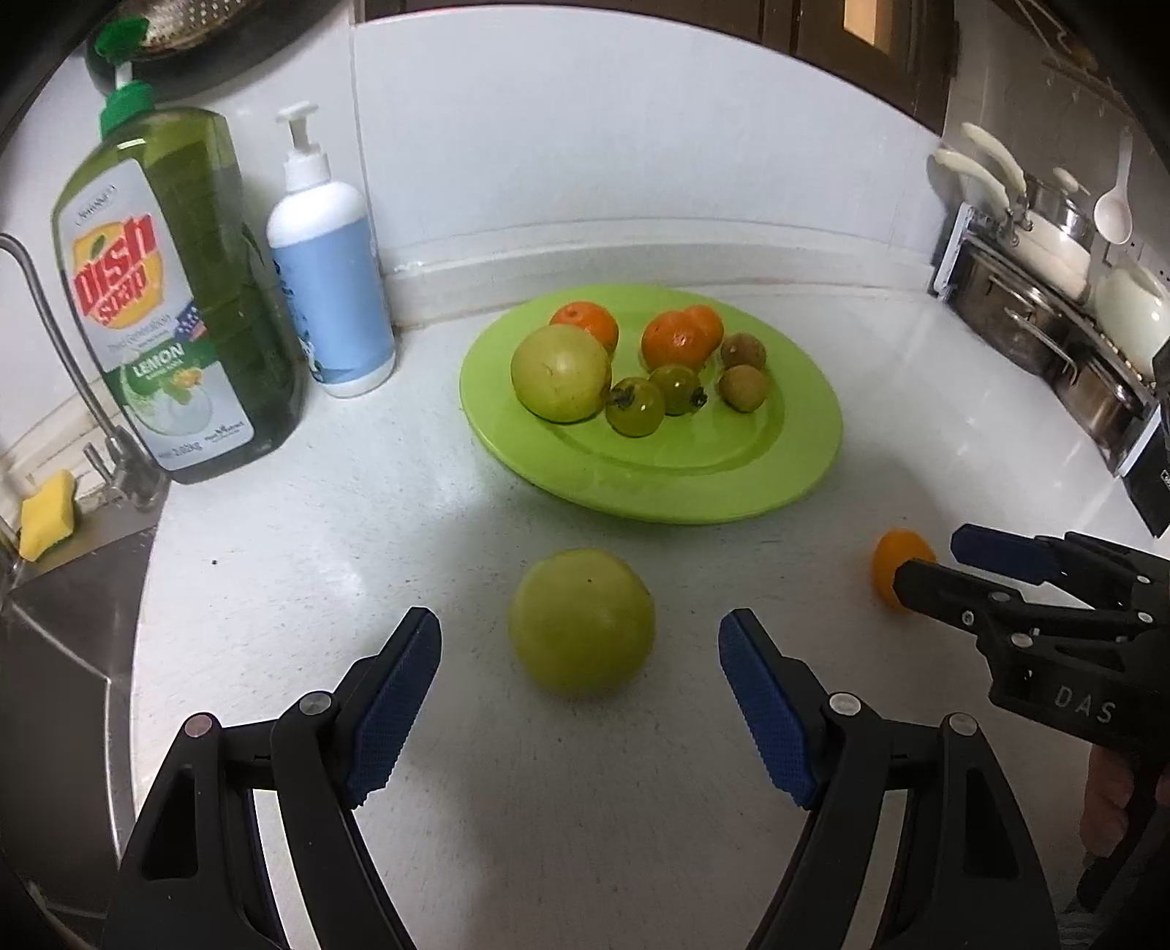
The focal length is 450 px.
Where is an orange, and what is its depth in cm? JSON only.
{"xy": [899, 546], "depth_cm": 16.0}
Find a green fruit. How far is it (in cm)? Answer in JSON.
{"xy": [583, 612], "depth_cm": 12.6}
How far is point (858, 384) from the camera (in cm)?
28.4
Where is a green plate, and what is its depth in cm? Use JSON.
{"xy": [713, 466], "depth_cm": 21.4}
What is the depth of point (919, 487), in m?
0.218
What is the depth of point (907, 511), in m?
0.206
